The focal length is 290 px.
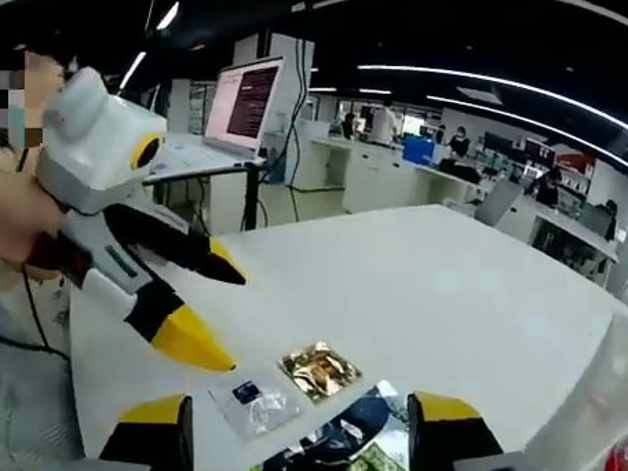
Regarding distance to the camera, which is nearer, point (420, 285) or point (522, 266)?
point (420, 285)

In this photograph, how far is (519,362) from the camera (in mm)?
298

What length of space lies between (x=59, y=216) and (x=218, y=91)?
2.543 ft

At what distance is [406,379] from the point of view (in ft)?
0.89

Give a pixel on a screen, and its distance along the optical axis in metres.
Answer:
[249, 98], 0.628 metres

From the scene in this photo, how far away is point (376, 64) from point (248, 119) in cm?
523.5

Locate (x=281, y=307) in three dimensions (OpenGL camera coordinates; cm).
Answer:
(-4.2, -9.4, -36.9)

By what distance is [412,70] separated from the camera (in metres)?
4.65

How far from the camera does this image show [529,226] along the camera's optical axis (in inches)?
71.35

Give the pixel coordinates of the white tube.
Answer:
(608, 387)

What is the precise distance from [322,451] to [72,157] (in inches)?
10.66

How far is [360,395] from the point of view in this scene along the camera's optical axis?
0.812 ft

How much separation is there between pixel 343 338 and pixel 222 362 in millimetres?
200

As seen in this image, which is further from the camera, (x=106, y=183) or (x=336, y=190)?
(x=336, y=190)

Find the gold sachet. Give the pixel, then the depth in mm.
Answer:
[318, 369], 275 mm

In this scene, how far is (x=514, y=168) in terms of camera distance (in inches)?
176.63

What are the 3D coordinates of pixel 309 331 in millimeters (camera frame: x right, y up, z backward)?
(-5, -113, -332)

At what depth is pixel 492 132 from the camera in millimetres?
4873

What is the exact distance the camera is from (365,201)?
118.03 inches

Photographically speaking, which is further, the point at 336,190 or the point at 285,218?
the point at 336,190
